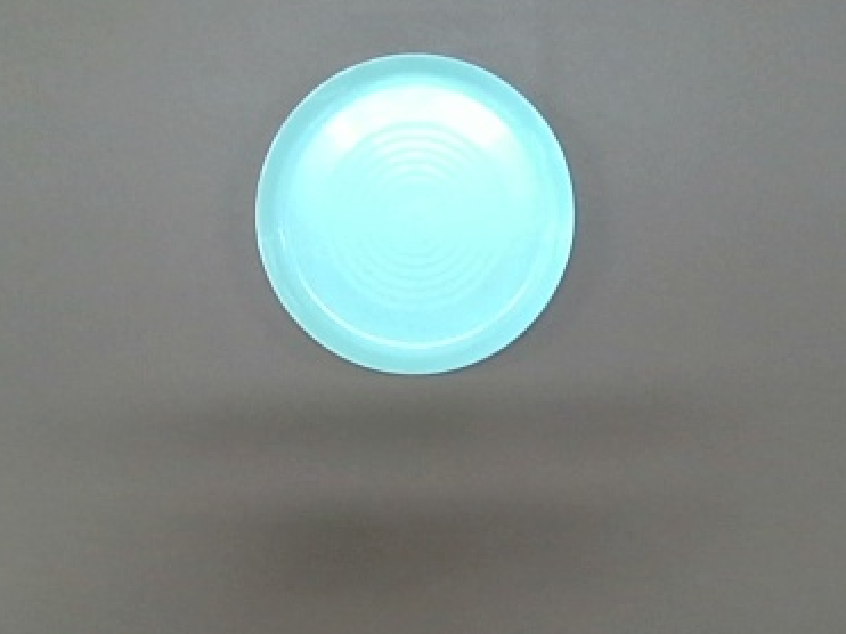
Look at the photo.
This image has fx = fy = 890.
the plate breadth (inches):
7.3
